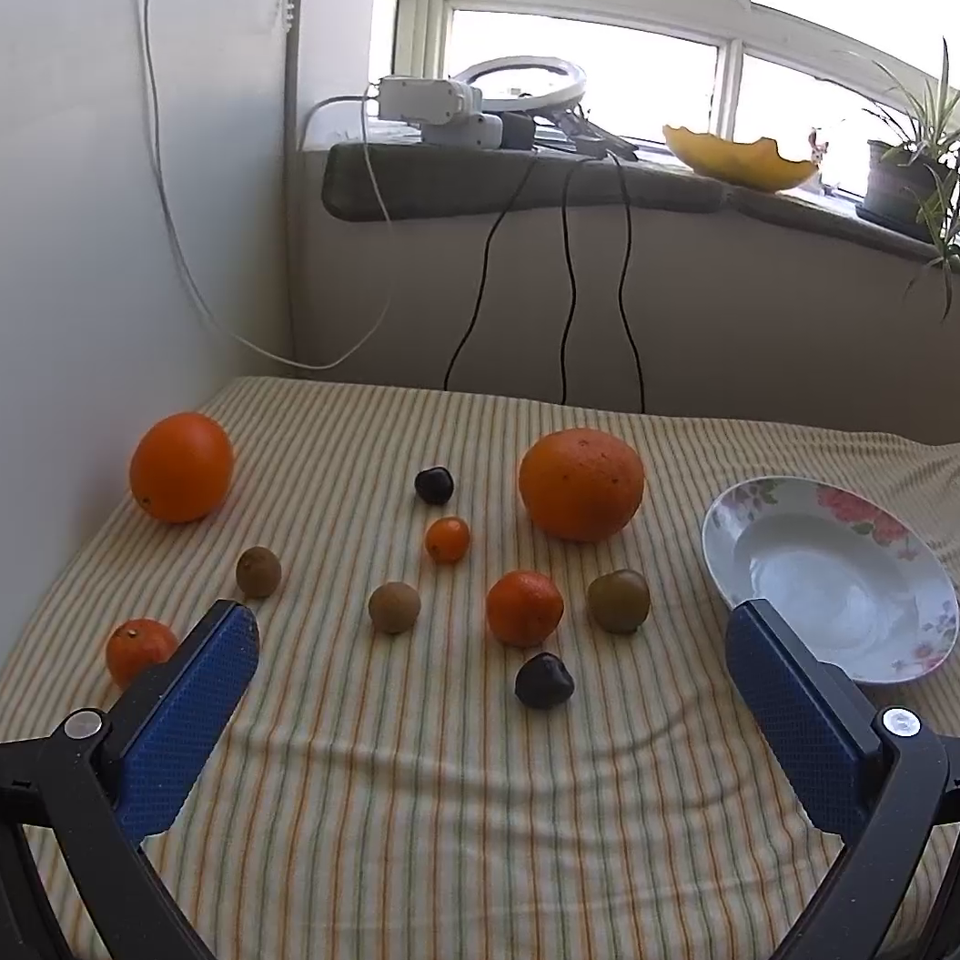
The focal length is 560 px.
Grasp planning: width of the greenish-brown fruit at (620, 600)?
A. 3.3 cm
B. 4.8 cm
A.
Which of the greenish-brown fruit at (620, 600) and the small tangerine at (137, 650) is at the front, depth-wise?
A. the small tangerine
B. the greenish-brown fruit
A.
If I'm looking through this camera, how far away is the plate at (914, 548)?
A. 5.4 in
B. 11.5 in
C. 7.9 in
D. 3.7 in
B.
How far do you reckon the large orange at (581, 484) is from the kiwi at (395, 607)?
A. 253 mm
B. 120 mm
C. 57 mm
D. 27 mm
B.
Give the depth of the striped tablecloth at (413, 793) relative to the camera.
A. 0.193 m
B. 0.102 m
A.
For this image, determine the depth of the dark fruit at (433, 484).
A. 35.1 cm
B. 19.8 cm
A.
